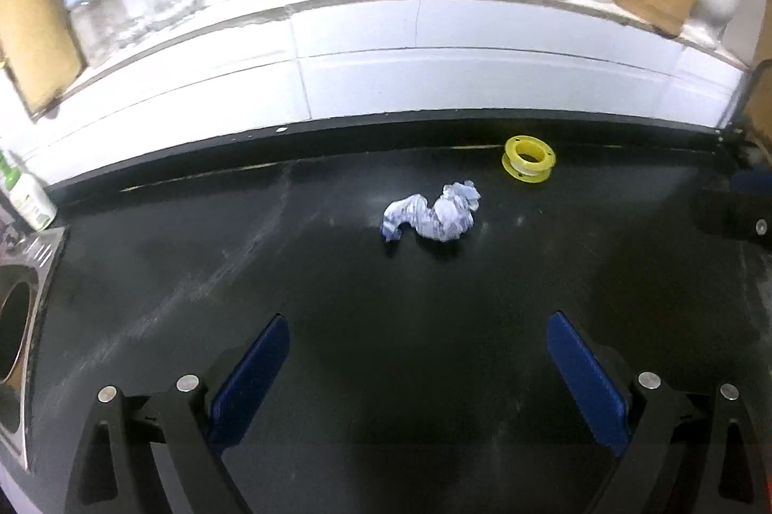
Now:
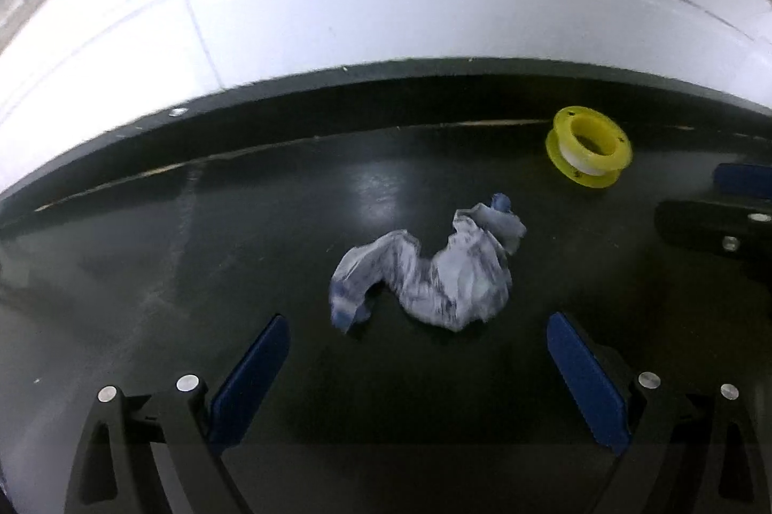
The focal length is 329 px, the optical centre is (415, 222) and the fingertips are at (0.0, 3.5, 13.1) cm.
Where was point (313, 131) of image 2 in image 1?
[366, 148]
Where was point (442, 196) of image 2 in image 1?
[439, 185]
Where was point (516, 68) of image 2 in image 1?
[485, 114]
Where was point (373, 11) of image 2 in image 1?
[403, 83]
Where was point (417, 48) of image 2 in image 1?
[427, 103]
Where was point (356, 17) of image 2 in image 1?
[394, 86]
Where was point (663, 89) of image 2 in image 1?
[590, 120]
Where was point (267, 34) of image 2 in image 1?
[344, 91]
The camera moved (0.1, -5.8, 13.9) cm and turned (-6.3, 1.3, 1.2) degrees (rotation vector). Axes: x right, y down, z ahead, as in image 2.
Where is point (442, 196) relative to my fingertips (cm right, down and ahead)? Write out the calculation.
Same point in image 1: (439, 185)
Lens distortion: small
Without the rotation = (439, 185) rotated by (6.3, -1.3, -1.2) degrees = (431, 147)
Parallax in y = 147 - 196 = -49 px
Pixels from centre = 147 - 222 = -75 px
Depth = (focal length * move down - pixels from centre * move ahead) / parallax = (329 * (-5.8) - (-75) * 13.9) / (-49) = (-1908.2 - (-1042.5)) / (-49) = -865.7 / (-49) = 17.7 cm
Right of the camera = (x - centre x) * depth / focal length = (442 - 415) * 17.7 / 329 = 1.5 cm
Down from the camera = (y - centre y) * depth / focal length = (196 - 222) * 17.7 / 329 = -1.4 cm
From the fingertips = (right, down, depth) - fingertips = (1.5, -1.4, 17.7) - (0.0, 3.5, 13.1) = (1.5, -4.9, 4.6) cm
Between the fingers? no
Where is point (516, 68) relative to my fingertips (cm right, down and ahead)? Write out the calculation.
Same point in image 1: (485, 114)
Lens distortion: too large to triangulate
Depth by eye ~ 18.0 cm
Right of the camera ~ 6.3 cm
Down from the camera ~ -9.5 cm
From the fingertips = (right, down, depth) - fingertips = (6.3, -9.5, 18.0) - (0.0, 3.5, 13.1) = (6.3, -13.0, 4.9) cm
Between the fingers? no
